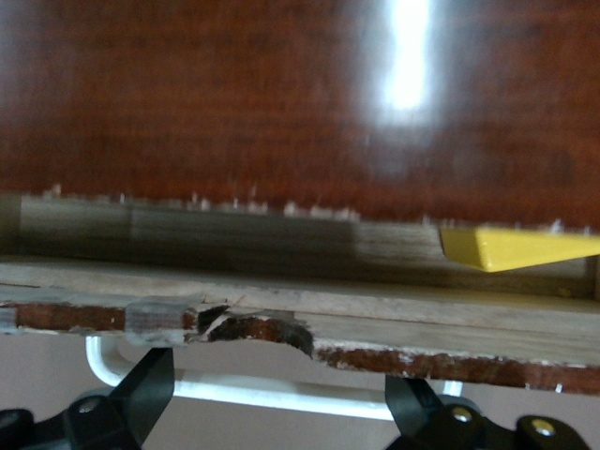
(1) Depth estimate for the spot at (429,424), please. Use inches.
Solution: 3.9
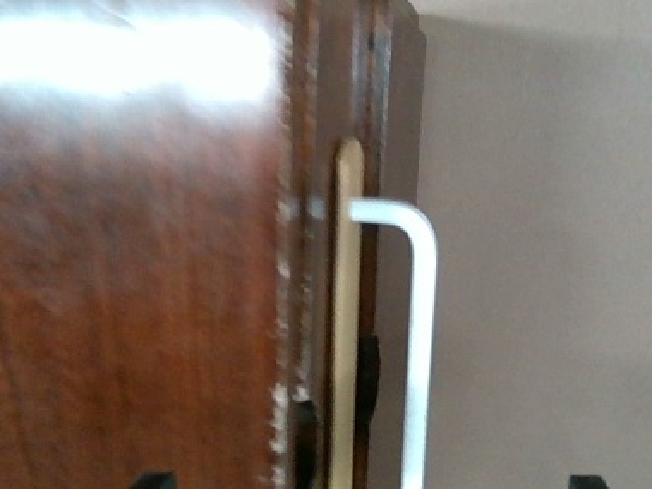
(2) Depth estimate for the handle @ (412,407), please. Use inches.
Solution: 9.4
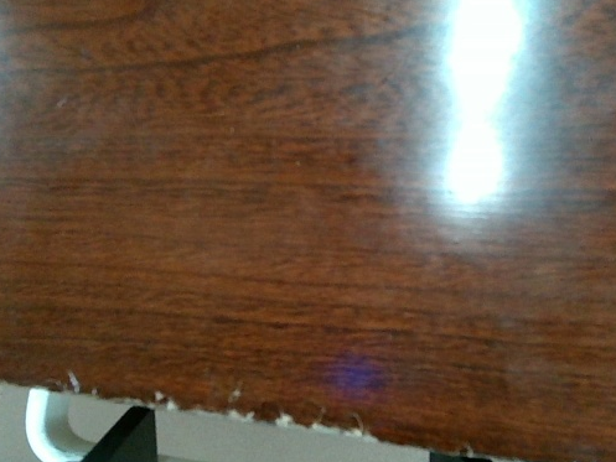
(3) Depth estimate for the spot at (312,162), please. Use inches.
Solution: 4.3
